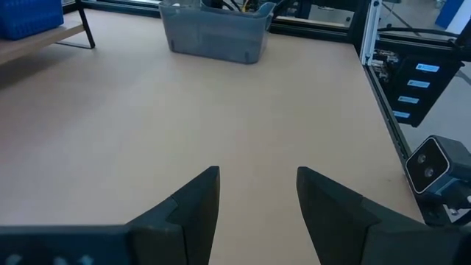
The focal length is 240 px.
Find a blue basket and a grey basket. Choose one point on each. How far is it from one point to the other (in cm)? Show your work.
Blue basket: at (30, 17), depth ≈ 37.4 cm
Grey basket: at (221, 34), depth ≈ 46.0 cm
Offset across the image ≈ 29.8 cm
Depth offset = 46.0 − 37.4 = 8.6 cm
Distance = √(offset across the image² + depth offset²) = √(29.8² + 8.6²) = 31.0 cm
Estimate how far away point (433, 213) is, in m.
0.222
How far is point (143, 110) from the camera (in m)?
0.340
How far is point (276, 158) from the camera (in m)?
0.292
